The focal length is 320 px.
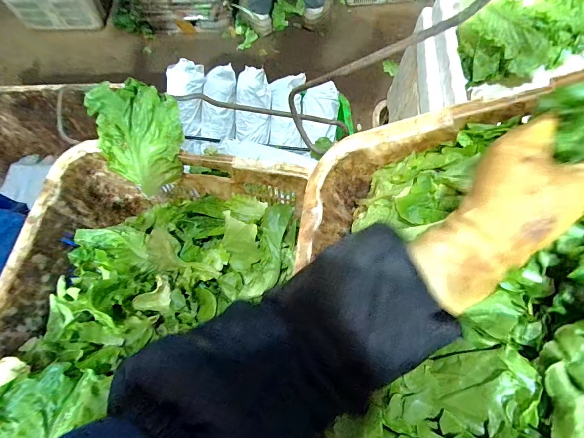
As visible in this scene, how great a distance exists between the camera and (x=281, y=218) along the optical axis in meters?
0.593

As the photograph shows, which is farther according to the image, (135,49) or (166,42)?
(135,49)

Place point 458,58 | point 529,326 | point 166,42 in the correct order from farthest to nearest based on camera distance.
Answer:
point 166,42, point 458,58, point 529,326

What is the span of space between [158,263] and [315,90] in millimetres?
740

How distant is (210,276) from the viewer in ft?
1.735

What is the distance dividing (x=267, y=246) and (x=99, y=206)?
1.092 feet

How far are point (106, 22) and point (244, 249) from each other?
174.1 centimetres

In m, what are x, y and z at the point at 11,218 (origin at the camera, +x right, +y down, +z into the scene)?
(-0.461, -0.001, 0.534)

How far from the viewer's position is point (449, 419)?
24.9 centimetres

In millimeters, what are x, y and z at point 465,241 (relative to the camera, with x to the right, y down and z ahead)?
(118, 16, 222)

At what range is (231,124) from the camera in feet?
3.460

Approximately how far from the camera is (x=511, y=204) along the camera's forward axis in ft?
0.705

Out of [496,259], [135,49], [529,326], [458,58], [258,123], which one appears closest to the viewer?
[496,259]

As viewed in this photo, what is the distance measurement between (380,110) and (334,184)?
752mm

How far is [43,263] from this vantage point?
52.0cm

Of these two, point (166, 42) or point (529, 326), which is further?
point (166, 42)

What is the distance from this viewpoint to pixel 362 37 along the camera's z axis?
178.4 centimetres

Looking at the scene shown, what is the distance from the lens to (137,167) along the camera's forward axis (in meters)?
0.542

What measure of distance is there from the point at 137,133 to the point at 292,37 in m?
1.451

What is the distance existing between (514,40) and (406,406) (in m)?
0.699

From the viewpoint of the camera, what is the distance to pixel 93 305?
0.510m

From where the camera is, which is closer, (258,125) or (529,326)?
(529,326)

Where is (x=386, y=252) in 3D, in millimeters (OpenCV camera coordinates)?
(63, 23, 216)
